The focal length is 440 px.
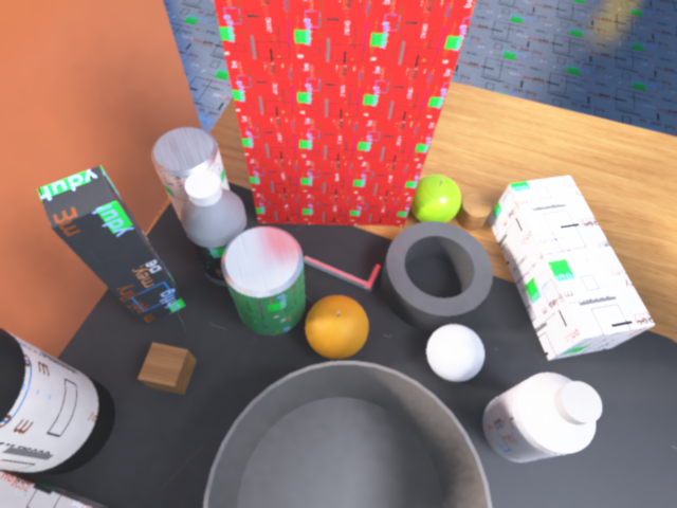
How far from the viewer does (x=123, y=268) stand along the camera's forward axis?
1.264 ft

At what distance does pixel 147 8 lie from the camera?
72.1 cm

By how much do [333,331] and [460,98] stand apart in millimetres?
445

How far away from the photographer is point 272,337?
1.579 ft

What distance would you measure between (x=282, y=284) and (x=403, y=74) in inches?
7.97

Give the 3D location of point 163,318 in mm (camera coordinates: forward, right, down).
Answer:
(486, -192, 70)

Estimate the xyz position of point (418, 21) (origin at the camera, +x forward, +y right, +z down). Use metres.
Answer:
(0.321, 0.058, -0.168)

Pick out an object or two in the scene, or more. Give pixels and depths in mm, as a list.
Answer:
- bottle (212, 221): 410 mm
- box (110, 242): 352 mm
- can (266, 278): 393 mm

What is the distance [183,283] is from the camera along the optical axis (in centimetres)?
50.8

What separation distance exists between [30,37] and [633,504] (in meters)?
0.83

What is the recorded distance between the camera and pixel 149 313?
466 mm

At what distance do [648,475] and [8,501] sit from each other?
57.7cm

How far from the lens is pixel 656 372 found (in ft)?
1.58

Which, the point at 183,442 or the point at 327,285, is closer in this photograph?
the point at 183,442

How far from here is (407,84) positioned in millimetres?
369

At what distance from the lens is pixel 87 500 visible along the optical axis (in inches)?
15.47

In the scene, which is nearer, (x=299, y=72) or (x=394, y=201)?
(x=299, y=72)

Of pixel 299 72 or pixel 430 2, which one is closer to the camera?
pixel 430 2
